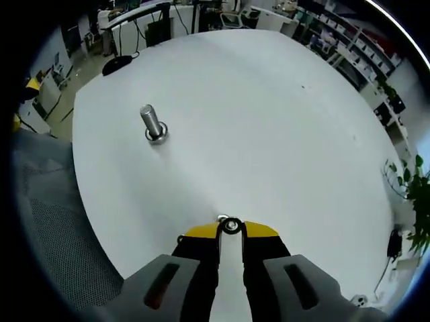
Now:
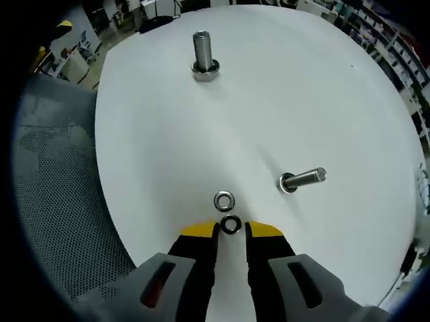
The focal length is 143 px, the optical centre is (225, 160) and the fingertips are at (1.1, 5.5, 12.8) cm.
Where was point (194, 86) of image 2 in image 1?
[150, 150]
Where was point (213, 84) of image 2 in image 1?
[166, 145]
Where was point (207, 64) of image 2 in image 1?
[157, 130]
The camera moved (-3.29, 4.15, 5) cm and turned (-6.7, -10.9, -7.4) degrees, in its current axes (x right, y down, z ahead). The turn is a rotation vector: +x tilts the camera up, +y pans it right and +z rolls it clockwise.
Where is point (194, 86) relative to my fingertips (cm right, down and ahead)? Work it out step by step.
In image 1: (150, 150)
Lens distortion: too large to triangulate
Depth by eye ≈ 16.1 cm
Right of the camera ≈ -4.0 cm
Down from the camera ≈ -9.4 cm
Offset = (right, down, depth) − fingertips = (-4.0, -9.4, 16.1) − (1.1, 5.5, 12.8) = (-5.1, -14.9, 3.3) cm
Would closing now pinch that exact spot? no
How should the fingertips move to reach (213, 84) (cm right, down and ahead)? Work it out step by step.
In image 1: (166, 145)
Lens distortion: too large to triangulate
Depth by eye ≈ 16.1 cm
Right of the camera ≈ -1.5 cm
Down from the camera ≈ -9.5 cm
Offset = (right, down, depth) − fingertips = (-1.5, -9.5, 16.1) − (1.1, 5.5, 12.8) = (-2.6, -15.0, 3.3) cm
Would closing now pinch that exact spot? no
